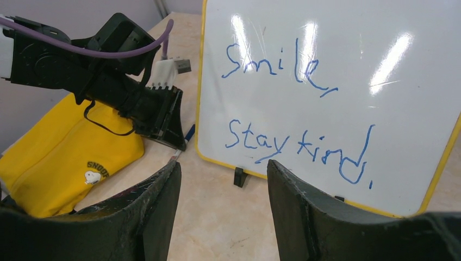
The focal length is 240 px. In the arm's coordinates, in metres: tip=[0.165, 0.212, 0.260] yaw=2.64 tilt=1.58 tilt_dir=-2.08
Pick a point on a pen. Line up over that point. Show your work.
Pen: pixel (187, 137)
Going straight down, the gripper lands at: (257, 258)
Gap right in the image: about -0.127 m
Gap up in the image: about 0.233 m
Image right, in the arm's axes = (cos(yaw), sin(yaw)) = (cos(2.64), sin(2.64)) = (-0.877, 0.481)
Image up, in the arm's axes = (-sin(yaw), cos(yaw)) = (-0.481, -0.877)
Move = gap right * image right + gap up * image up = -0.127 * (-0.877, 0.481) + 0.233 * (-0.481, -0.877) = (-0.001, -0.265) m
Target = tip + move = (0.165, 0.212) + (-0.001, -0.265) = (0.164, -0.053) m
Length of the move = sqrt((-0.001)^2 + (-0.265)^2) = 0.265 m
Lined up before the move (within 0.02 m)? 0.265 >= 0.02, so no
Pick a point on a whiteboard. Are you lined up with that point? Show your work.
Whiteboard: pixel (330, 75)
Going straight down, the gripper lands at: (257, 258)
Gap right in the image: about 0.124 m
Gap up in the image: about 0.173 m
Image right, in the arm's axes = (cos(yaw), sin(yaw)) = (cos(2.64), sin(2.64)) = (-0.877, 0.481)
Image up, in the arm's axes = (-sin(yaw), cos(yaw)) = (-0.481, -0.877)
Move = gap right * image right + gap up * image up = 0.124 * (-0.877, 0.481) + 0.173 * (-0.481, -0.877) = (-0.192, -0.092) m
Target = tip + move = (0.165, 0.212) + (-0.192, -0.092) = (-0.027, 0.120) m
Length of the move = sqrt((-0.192)^2 + (-0.092)^2) = 0.213 m
Lined up (within 0.02 m)? 0.213 >= 0.02, so no
